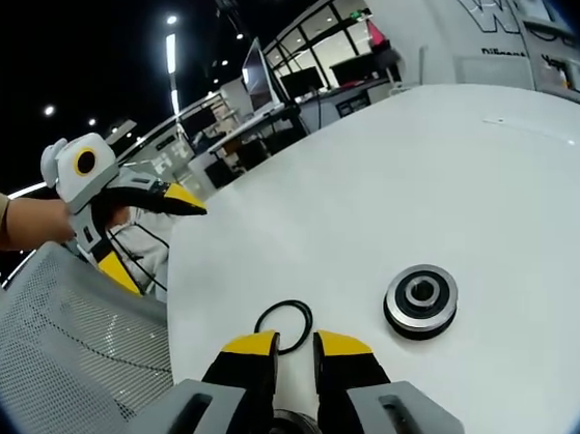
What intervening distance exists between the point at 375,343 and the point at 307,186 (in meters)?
0.24

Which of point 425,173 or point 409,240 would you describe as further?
point 425,173

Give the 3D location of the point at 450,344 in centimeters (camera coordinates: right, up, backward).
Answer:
(8.8, -6.9, -8.0)

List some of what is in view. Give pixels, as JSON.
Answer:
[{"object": "ring", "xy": [284, 324]}]

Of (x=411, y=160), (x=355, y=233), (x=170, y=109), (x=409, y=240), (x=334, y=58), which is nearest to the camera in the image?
(x=409, y=240)

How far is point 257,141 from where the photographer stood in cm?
281.3

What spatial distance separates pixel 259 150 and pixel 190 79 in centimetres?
252.5

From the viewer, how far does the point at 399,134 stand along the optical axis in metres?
0.34

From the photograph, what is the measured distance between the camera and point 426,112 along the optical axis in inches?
15.52

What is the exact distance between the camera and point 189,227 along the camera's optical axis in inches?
16.14

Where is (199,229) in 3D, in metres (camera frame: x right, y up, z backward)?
(-0.161, -0.022, -0.368)

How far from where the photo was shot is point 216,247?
0.29 m

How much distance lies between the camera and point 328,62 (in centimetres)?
311.6

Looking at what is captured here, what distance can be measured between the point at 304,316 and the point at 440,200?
0.16 metres

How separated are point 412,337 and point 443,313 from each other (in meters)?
0.02

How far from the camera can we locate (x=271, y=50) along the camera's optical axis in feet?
12.06

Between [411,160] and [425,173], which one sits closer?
[425,173]

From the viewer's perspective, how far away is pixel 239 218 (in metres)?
0.33
